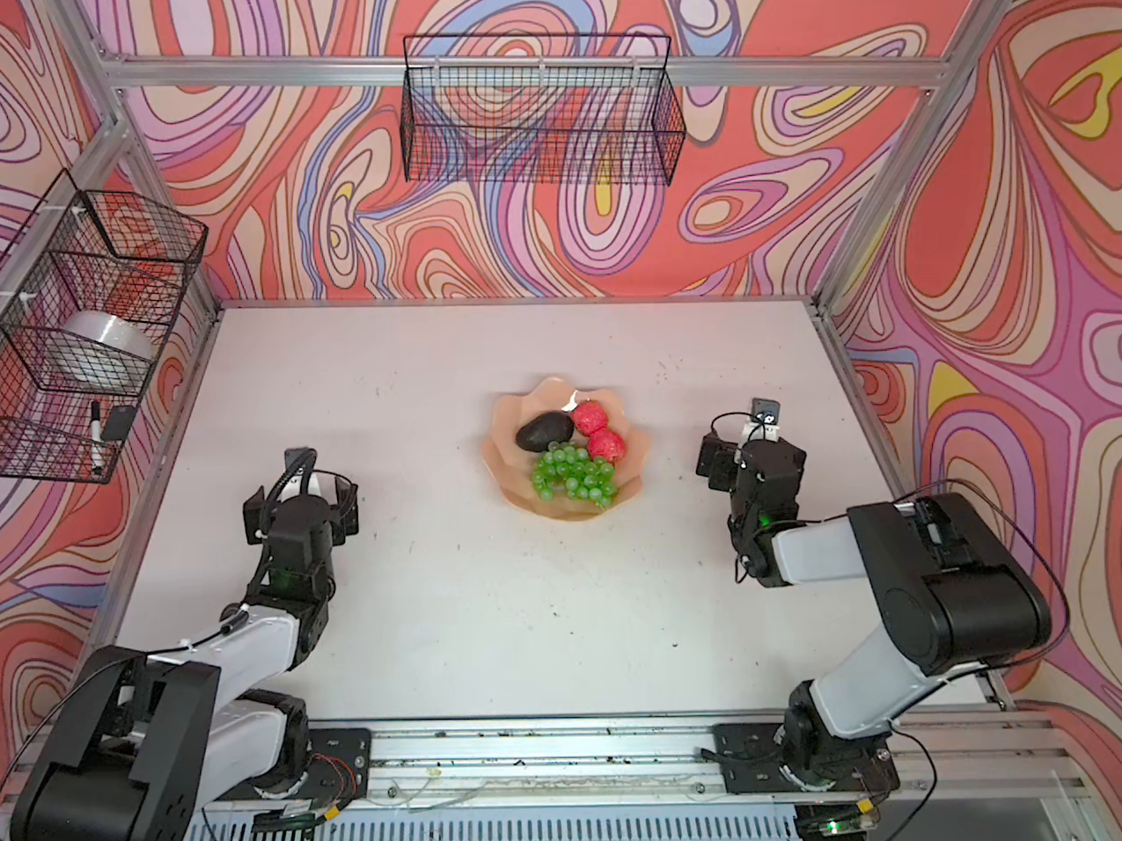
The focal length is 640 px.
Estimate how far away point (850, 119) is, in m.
1.01
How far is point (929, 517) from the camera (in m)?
0.56
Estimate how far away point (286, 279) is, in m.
1.23
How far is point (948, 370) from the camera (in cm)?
94.6
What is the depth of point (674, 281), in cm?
125.6
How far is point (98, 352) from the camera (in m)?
0.71
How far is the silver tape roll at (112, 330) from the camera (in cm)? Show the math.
Endpoints: (68, 315), (155, 345)
True size: about 10.6 cm
Size in pixels = sqrt((155 - 68)^2 + (345 - 315)^2) = 92 px
Depth = focal length * true size / size in pixels = 640 * 10.6 / 92 = 73.7 cm
